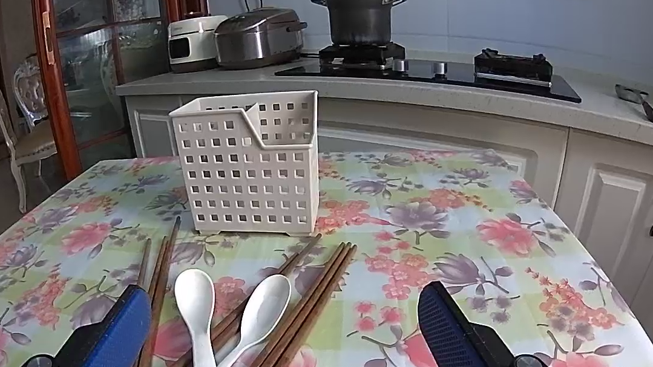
Side to side, the width of the basket is about 151 millimetres.
